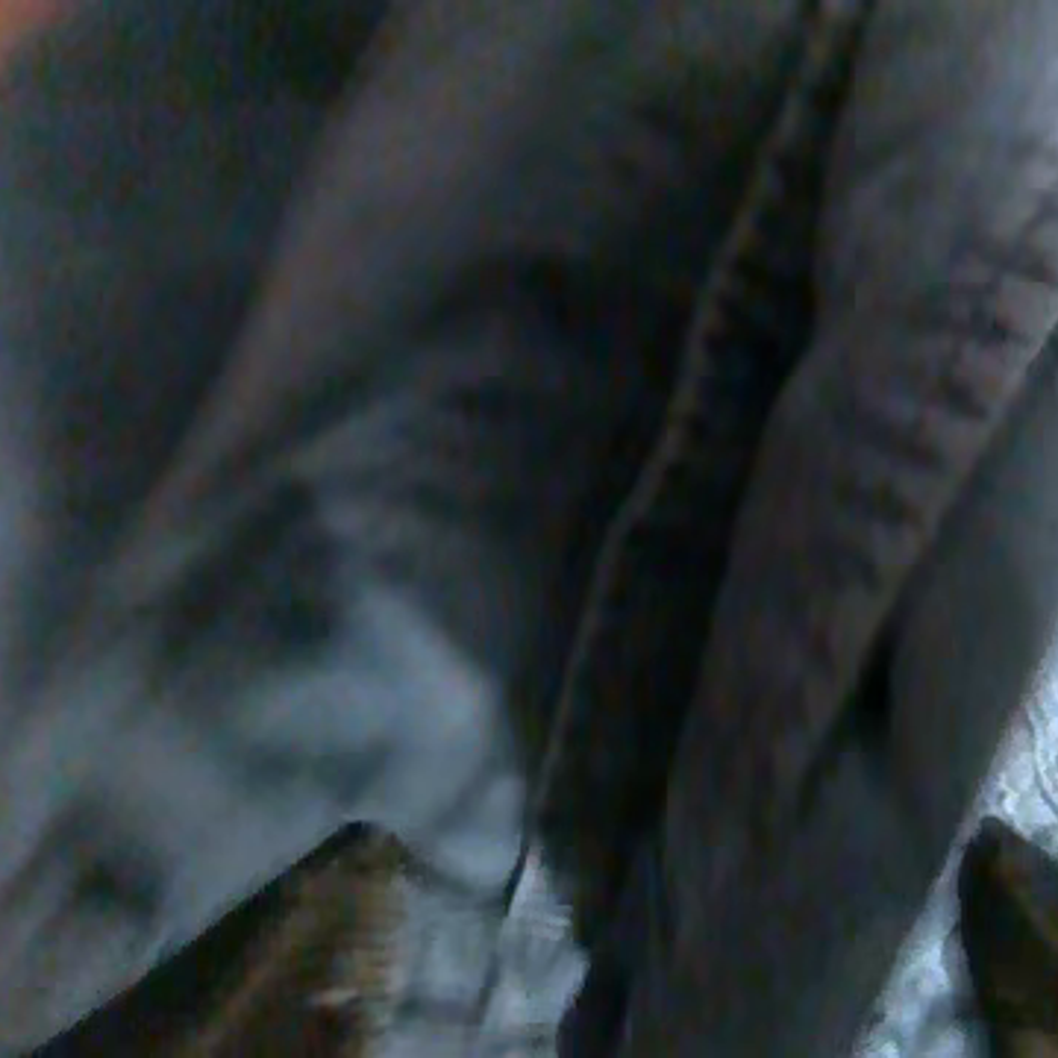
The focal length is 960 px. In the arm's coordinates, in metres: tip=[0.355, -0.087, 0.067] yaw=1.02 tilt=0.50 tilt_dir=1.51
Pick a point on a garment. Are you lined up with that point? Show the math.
Garment: pixel (662, 451)
Where the gripper would land: (517, 686)
Gap right in the picture: about 0.021 m
Gap up in the picture: about 0.034 m
Picture right, in the arm's axes = (cos(yaw), sin(yaw)) = (cos(1.02), sin(1.02)) = (0.523, 0.852)
Picture up, in the arm's axes = (-sin(yaw), cos(yaw)) = (-0.852, 0.523)
Move = gap right * picture right + gap up * picture up = 0.021 * (0.523, 0.852) + 0.034 * (-0.852, 0.523) = (-0.018, 0.036) m
Target = tip + move = (0.355, -0.087) + (-0.018, 0.036) = (0.337, -0.051) m
Length of the move = sqrt((-0.018)^2 + 0.036^2) = 0.040 m
Lined up (within 0.02 m)? 0.040 >= 0.02, so no
